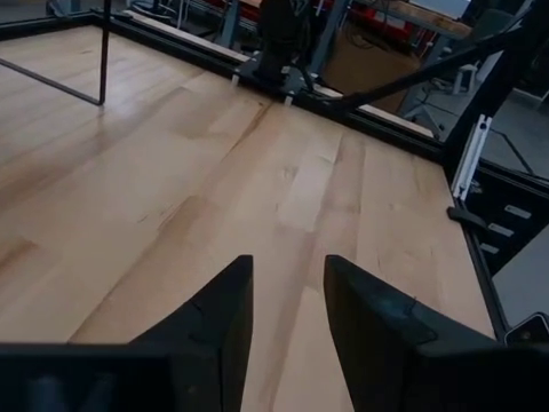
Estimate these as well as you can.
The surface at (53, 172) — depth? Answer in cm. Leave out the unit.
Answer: 35.8
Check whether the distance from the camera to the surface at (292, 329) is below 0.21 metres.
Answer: no
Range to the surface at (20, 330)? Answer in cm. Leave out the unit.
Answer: 23.3
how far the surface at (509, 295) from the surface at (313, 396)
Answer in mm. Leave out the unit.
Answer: 2230
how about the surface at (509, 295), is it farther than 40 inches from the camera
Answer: yes
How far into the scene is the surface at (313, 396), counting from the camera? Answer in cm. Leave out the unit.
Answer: 26.6
